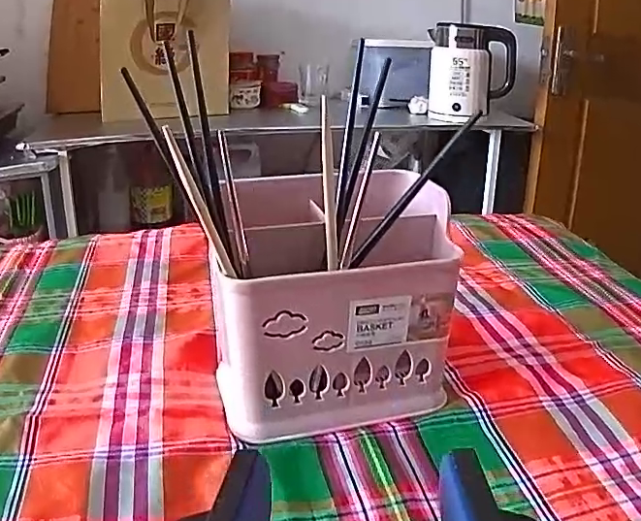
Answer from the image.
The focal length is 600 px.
Pixel 468,295 and pixel 307,417: distance?
A. 24.3cm
B. 90.5cm
C. 58.4cm
D. 37.7cm
A.
please estimate depth for pixel 575,155
A. 147.5cm
B. 64.0cm
C. 97.1cm
A.
How far does pixel 560,301 lie from the point of view of this shot?
A. 25.1cm
B. 5.5cm
C. 11.7cm
D. 53.5cm
D.
Camera-to-pixel 468,295 range?
A. 54.4cm
B. 28.3cm
A.
How far back from the lens is pixel 527,262?
A. 62.0cm
B. 100.2cm
A.
